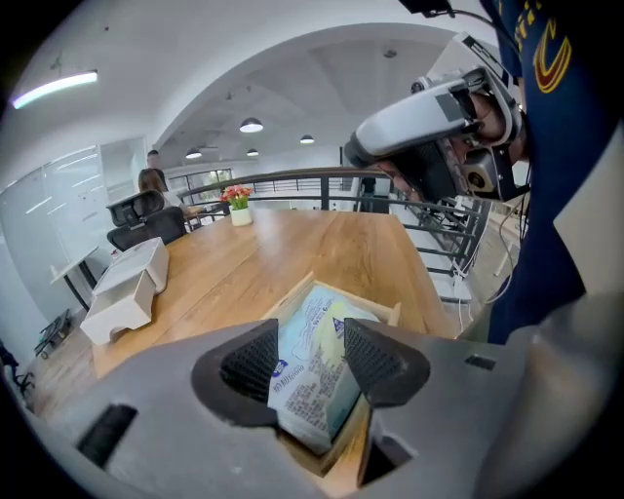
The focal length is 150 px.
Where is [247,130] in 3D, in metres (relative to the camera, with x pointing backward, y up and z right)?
(-2.499, 2.562, -1.393)

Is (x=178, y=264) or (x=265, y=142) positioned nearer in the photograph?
(x=178, y=264)

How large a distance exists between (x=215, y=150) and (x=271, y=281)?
6390 mm

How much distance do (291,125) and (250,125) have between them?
327.8 centimetres

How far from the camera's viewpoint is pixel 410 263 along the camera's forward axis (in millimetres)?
325

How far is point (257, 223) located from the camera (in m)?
0.68

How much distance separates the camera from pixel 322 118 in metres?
4.42

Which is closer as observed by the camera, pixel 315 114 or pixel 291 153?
pixel 315 114

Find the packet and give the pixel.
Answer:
(315, 370)

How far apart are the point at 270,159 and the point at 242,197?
6.48m

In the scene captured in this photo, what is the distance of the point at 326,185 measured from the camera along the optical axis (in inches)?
42.00

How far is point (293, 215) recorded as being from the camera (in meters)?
0.74

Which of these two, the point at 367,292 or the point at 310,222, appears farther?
the point at 310,222

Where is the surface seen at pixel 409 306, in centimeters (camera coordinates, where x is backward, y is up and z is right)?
(-22.2, -10.2, 17.3)

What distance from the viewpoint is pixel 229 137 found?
14.081 feet

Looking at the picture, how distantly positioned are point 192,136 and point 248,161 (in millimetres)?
2684

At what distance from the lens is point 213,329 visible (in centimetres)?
20.4

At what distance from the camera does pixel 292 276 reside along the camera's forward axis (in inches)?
12.95
